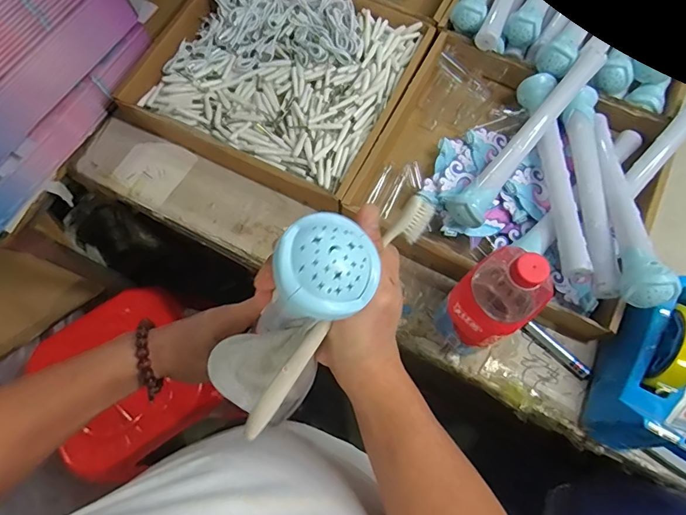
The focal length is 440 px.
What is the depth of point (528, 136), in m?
0.576
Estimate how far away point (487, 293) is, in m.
0.446
